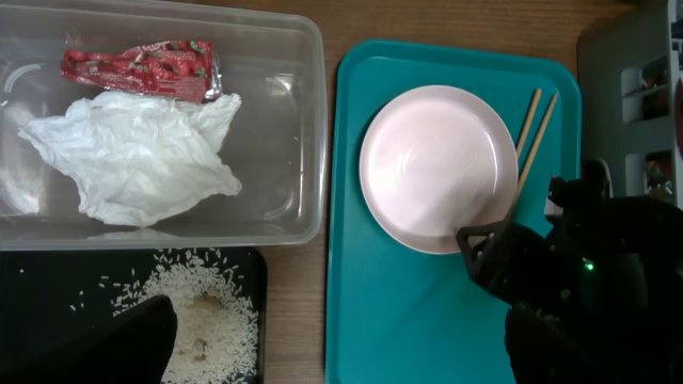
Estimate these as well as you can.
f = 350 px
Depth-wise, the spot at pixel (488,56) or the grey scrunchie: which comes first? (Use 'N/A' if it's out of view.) N/A
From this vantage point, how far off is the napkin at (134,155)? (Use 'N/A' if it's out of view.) The scene depth at the napkin at (134,155) is 32.4 cm.
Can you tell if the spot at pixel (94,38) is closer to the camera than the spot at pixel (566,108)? Yes
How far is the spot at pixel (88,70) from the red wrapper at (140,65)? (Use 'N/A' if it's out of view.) As the crow flies, the spot at pixel (88,70) to the red wrapper at (140,65) is 4.3 cm.
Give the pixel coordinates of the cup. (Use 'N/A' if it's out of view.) N/A
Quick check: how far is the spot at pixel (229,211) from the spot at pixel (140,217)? The vector from the spot at pixel (229,211) to the spot at pixel (140,217) has a length of 8.3 cm.
